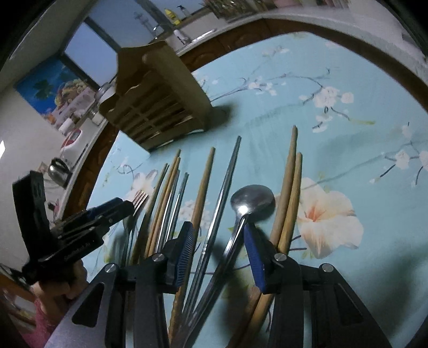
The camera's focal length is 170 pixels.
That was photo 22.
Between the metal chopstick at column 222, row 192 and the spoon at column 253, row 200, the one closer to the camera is the spoon.
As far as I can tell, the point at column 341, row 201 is 97 millimetres from the camera.
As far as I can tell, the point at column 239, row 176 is 159 millimetres from the camera.
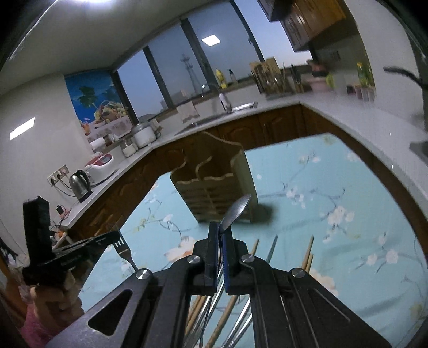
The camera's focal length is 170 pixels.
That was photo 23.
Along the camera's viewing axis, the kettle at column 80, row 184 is 950 millimetres out.
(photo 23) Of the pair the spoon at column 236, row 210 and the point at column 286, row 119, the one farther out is the point at column 286, row 119.
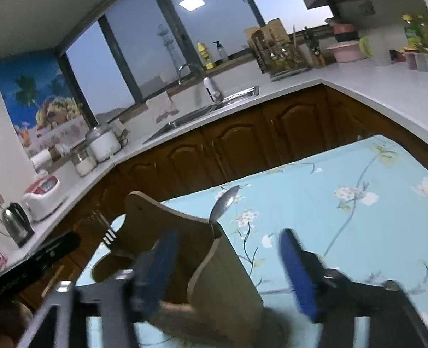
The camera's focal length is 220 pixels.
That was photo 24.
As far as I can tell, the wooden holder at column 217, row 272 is 153 millimetres from the camera.
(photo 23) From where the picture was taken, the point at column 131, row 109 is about 2107 millimetres away.
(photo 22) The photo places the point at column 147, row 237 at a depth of 186 millimetres.
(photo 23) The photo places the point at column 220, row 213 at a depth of 347 millimetres.
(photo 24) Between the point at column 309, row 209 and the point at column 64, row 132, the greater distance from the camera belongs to the point at column 64, row 132.
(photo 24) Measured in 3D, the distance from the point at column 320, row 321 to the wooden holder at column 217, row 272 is 104 millimetres.
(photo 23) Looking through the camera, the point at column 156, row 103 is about 2022 millimetres away.
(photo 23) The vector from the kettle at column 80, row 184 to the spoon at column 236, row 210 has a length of 1362 millimetres.
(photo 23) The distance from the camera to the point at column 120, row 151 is 1770 millimetres.
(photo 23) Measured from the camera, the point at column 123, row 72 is 1792 millimetres away.
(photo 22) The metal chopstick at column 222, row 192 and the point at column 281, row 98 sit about 145 millimetres from each other.
